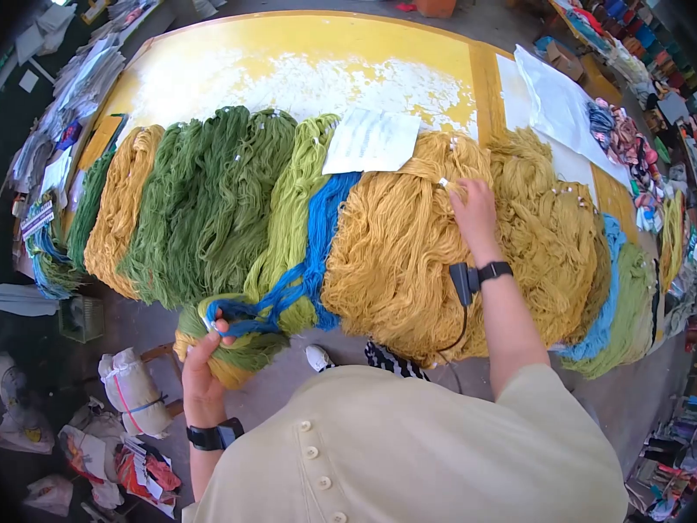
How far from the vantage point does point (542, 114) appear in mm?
698

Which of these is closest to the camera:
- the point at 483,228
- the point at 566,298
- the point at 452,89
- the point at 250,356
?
the point at 250,356

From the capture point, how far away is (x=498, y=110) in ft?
2.37

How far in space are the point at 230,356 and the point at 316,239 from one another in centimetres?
33.3

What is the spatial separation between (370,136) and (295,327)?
479 mm

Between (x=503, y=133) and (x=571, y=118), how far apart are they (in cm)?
52.7

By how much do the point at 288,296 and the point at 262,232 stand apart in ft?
0.51

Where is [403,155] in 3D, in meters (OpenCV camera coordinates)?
(0.116, -0.228, 0.534)

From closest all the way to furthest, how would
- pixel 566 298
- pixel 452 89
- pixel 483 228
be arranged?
pixel 483 228 < pixel 566 298 < pixel 452 89

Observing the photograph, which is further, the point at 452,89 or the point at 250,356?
the point at 452,89

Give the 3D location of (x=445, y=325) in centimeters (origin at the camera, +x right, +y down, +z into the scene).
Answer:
(21.2, 13.9, 55.0)

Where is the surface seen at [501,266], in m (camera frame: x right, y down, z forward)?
(0.237, 0.008, 0.370)

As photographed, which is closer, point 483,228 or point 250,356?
point 250,356

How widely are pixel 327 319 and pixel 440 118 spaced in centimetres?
67.1

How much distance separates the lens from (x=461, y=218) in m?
0.43

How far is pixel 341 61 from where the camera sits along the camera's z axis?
2.368ft

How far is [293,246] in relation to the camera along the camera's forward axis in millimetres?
571

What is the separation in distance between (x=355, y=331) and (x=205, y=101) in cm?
87.3

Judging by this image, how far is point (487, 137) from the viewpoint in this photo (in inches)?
27.57

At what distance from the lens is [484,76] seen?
71.9cm

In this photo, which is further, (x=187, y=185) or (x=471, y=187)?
(x=187, y=185)

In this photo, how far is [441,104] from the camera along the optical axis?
711mm

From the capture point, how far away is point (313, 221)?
22.98 inches
